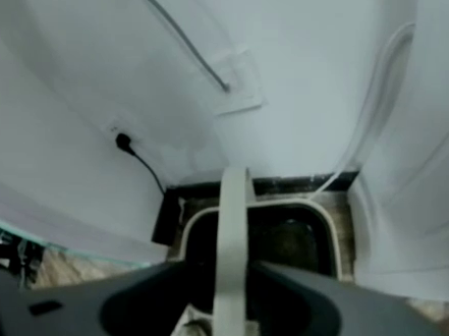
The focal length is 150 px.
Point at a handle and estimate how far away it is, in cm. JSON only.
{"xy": [234, 247], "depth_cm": 9.5}
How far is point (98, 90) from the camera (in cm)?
21.3
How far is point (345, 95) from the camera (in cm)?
17.3
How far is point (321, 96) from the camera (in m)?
0.188
